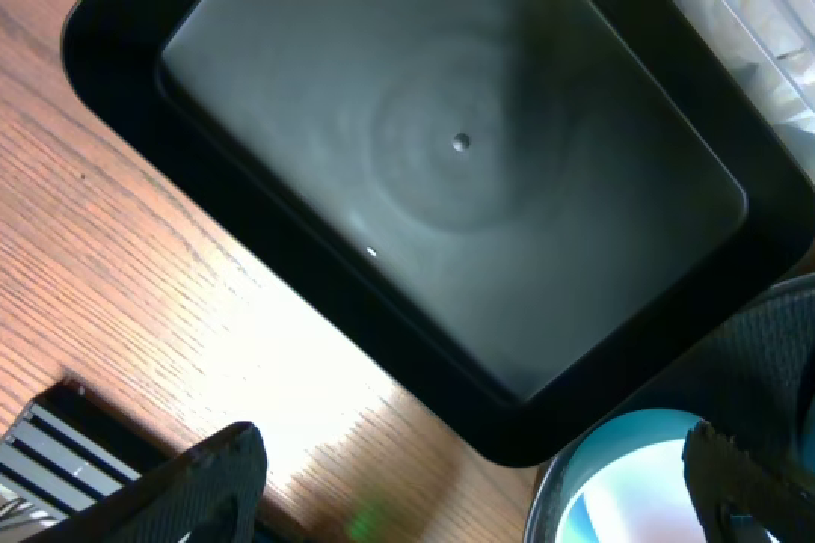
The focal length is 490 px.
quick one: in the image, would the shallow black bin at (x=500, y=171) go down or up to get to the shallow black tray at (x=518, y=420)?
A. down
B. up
A.
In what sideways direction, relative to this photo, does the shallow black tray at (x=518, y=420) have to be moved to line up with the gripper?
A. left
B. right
A.
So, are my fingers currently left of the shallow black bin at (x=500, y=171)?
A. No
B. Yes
B.
